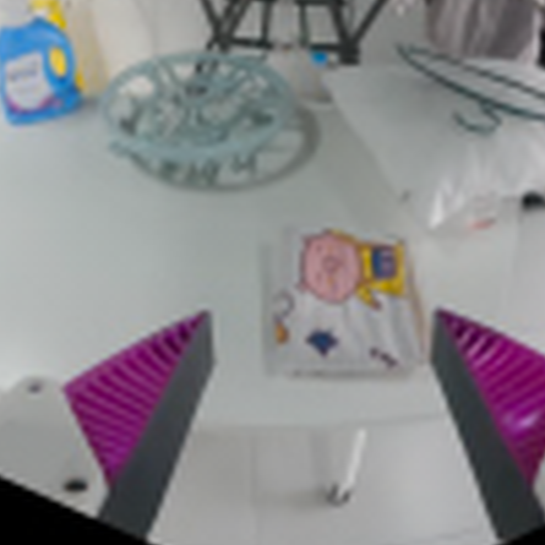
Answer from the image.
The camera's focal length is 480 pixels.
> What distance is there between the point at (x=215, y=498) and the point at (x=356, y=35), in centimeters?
The distance is about 136.2 cm.
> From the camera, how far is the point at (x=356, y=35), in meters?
Looks like 1.268 m.
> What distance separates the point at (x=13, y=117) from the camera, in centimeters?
About 74.7 cm from the camera.
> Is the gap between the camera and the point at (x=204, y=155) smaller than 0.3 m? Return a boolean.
false
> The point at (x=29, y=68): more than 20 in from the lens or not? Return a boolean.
true
